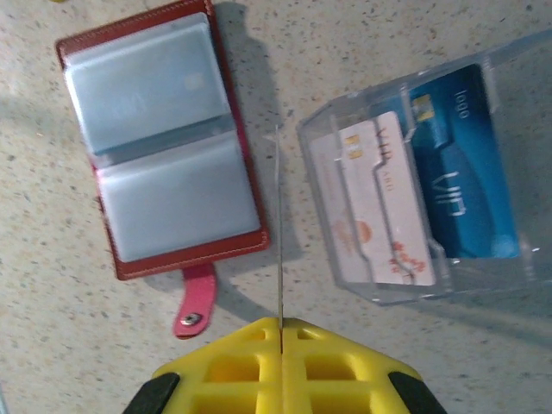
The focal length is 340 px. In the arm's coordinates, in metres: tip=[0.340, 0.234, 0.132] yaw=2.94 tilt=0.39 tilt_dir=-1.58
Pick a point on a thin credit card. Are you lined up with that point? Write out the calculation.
Thin credit card: at (280, 225)
Where the gripper would land: (296, 251)
Gap right in the image ≈ -0.009 m
Gap up in the image ≈ 0.016 m
Image right, in the arm's axes = (cos(yaw), sin(yaw)) = (cos(2.94), sin(2.94)) = (-0.980, 0.200)
Image up, in the arm's axes = (-sin(yaw), cos(yaw)) = (-0.200, -0.980)
Move = gap right · image right + gap up · image up = -0.009 · (-0.980, 0.200) + 0.016 · (-0.200, -0.980) = (0.006, -0.017) m
New position = tip + move = (0.340, 0.234) + (0.006, -0.017) = (0.346, 0.217) m
Length of the move = √(0.006² + (-0.017)²) = 0.018 m
Lined up (within 0.02 m)? 0.018 < 0.02, so yes
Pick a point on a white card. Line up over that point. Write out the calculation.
White card: at (379, 207)
Where the gripper would land: (296, 251)
Gap right in the image ≈ 0.044 m
Gap up in the image ≈ 0.029 m
Image right, in the arm's axes = (cos(yaw), sin(yaw)) = (cos(2.94), sin(2.94)) = (-0.980, 0.200)
Image up, in the arm's axes = (-sin(yaw), cos(yaw)) = (-0.200, -0.980)
Move = gap right · image right + gap up · image up = 0.044 · (-0.980, 0.200) + 0.029 · (-0.200, -0.980) = (-0.049, -0.020) m
New position = tip + move = (0.340, 0.234) + (-0.049, -0.020) = (0.291, 0.214) m
Length of the move = √((-0.049)² + (-0.020)²) = 0.053 m
Already lined up (within 0.02 m)? 0.053 ≥ 0.02, so no
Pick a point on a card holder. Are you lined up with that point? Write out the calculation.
Card holder: at (164, 142)
Where the gripper would land: (296, 251)
Gap right in the image ≈ -0.080 m
Gap up in the image ≈ 0.069 m
Image right, in the arm's axes = (cos(yaw), sin(yaw)) = (cos(2.94), sin(2.94)) = (-0.980, 0.200)
Image up, in the arm's axes = (-sin(yaw), cos(yaw)) = (-0.200, -0.980)
Move = gap right · image right + gap up · image up = -0.080 · (-0.980, 0.200) + 0.069 · (-0.200, -0.980) = (0.065, -0.084) m
New position = tip + move = (0.340, 0.234) + (0.065, -0.084) = (0.405, 0.150) m
Length of the move = √(0.065² + (-0.084)²) = 0.106 m
Lined up (within 0.02 m)? 0.106 ≥ 0.02, so no
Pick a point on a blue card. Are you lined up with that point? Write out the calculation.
Blue card: at (462, 180)
Where the gripper would land: (296, 251)
Gap right in the image ≈ 0.078 m
Gap up in the image ≈ 0.042 m
Image right, in the arm's axes = (cos(yaw), sin(yaw)) = (cos(2.94), sin(2.94)) = (-0.980, 0.200)
Image up, in the arm's axes = (-sin(yaw), cos(yaw)) = (-0.200, -0.980)
Move = gap right · image right + gap up · image up = 0.078 · (-0.980, 0.200) + 0.042 · (-0.200, -0.980) = (-0.085, -0.026) m
New position = tip + move = (0.340, 0.234) + (-0.085, -0.026) = (0.255, 0.208) m
Length of the move = √((-0.085)² + (-0.026)²) = 0.089 m
Lined up (within 0.02 m)? 0.089 ≥ 0.02, so no
